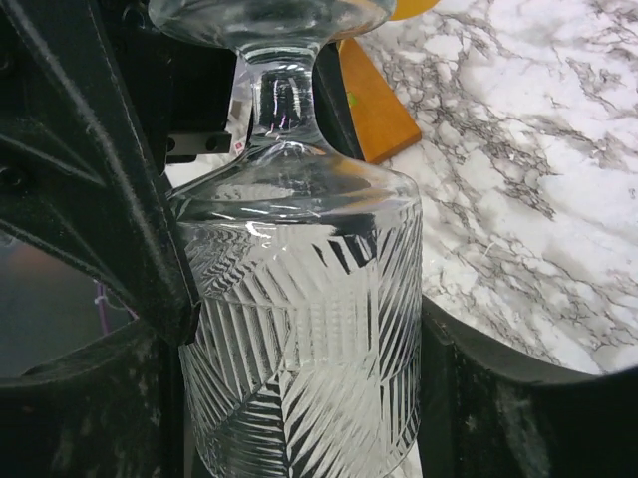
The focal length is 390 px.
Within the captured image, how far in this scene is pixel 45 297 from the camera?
0.621 meters

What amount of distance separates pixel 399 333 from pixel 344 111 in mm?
80

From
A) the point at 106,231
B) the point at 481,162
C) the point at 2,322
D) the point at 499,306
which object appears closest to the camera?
the point at 106,231

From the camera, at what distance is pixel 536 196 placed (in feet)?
1.466

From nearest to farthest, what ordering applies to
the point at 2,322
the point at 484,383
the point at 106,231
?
the point at 484,383
the point at 106,231
the point at 2,322

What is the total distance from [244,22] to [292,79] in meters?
0.016

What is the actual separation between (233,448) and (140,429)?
0.88 inches

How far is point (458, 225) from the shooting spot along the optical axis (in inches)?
18.34

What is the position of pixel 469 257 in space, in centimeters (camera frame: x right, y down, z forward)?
(16.9, 1.8, 45.0)

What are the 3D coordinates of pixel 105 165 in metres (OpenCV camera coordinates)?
(-0.043, -0.015, 0.077)

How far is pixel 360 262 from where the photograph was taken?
8.3 centimetres

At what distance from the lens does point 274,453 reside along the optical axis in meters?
0.086

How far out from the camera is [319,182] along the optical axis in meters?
0.086

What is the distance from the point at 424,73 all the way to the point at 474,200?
0.208 metres

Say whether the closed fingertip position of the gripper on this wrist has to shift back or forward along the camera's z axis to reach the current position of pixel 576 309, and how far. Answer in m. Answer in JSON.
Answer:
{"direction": "forward", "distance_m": 0.249}

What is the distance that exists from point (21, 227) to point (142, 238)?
0.041m

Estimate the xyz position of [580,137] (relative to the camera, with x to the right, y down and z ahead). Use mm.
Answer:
(302, -122, 451)

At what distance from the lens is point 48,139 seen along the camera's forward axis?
88mm

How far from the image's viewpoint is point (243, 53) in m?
0.094

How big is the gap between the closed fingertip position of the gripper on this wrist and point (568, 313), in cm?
36.6

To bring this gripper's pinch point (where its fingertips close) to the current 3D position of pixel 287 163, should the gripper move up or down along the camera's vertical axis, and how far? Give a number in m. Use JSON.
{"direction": "up", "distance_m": 0.038}

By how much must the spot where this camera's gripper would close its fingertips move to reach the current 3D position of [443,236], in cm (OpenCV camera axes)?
(15.1, -2.6, 31.8)

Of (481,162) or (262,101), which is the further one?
(481,162)

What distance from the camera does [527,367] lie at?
68 millimetres

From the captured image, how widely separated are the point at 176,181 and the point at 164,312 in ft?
1.972

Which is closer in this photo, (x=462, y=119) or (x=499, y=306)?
(x=499, y=306)

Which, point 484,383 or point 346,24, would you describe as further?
point 346,24
